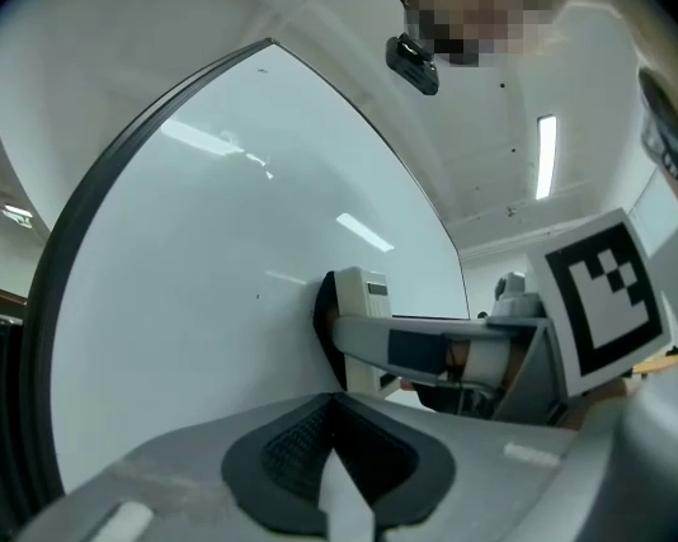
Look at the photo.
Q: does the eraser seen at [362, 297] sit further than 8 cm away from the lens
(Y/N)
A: Y.
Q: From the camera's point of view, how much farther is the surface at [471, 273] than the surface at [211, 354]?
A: Around 337.0 cm.
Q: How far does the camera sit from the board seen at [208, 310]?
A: Around 11.1 cm.
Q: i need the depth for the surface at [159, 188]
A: Around 9.8 cm.
